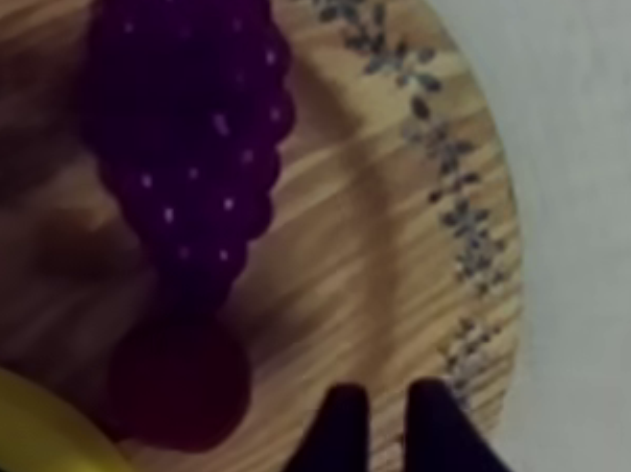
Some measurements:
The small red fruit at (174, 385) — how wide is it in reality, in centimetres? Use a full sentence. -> The true width of the small red fruit at (174, 385) is 5.5 cm.
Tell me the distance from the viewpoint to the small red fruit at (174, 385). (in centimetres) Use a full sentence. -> The distance between the lens and the small red fruit at (174, 385) is 28.5 cm.
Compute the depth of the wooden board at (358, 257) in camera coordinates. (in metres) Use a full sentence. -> From the viewpoint of this photo, the wooden board at (358, 257) is 0.304 m away.
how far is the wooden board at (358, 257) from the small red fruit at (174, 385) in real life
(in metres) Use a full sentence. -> Between the small red fruit at (174, 385) and the wooden board at (358, 257), the distance is 0.083 m.
